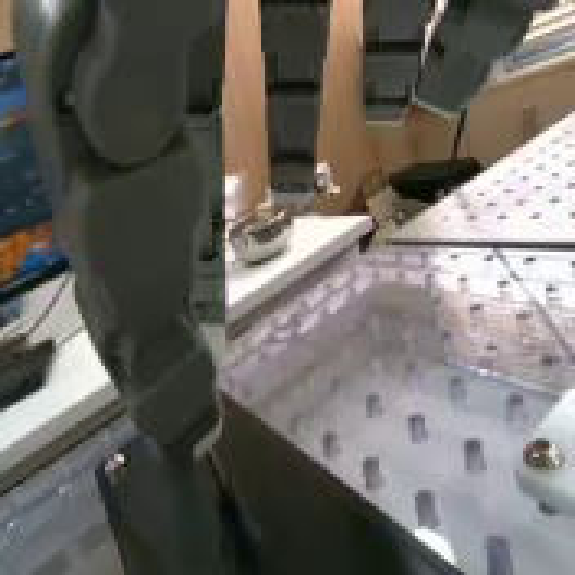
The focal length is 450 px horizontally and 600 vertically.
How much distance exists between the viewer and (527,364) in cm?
18.6

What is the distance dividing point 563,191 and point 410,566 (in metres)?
0.294

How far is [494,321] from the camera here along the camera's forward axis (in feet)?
0.727

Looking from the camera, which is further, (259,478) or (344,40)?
(344,40)

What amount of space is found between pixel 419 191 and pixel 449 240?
2219mm

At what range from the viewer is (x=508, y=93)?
2.568 meters

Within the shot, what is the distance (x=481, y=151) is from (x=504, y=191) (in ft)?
8.745

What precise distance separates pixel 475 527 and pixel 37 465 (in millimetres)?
547

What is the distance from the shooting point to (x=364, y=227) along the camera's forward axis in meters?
0.747

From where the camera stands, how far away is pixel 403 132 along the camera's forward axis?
10.521ft

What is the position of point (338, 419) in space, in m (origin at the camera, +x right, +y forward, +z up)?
(0.022, 0.201, -0.044)

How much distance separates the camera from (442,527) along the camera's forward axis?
0.452ft

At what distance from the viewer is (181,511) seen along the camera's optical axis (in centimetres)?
16.9

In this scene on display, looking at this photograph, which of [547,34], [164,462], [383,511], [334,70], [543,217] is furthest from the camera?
[334,70]

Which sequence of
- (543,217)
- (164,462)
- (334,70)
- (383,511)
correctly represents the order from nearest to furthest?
(383,511)
(164,462)
(543,217)
(334,70)

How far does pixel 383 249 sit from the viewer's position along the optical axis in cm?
36.5

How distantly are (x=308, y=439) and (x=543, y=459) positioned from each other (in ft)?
0.300

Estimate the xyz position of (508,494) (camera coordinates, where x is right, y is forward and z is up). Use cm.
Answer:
(6.6, 13.9, -4.7)

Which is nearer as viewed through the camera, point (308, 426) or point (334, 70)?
point (308, 426)

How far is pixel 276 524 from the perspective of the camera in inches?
5.81

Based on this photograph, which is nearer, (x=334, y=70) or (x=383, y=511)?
(x=383, y=511)

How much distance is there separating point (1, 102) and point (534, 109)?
2579 millimetres

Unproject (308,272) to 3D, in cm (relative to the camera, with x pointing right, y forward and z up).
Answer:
(3.2, 69.7, 1.8)
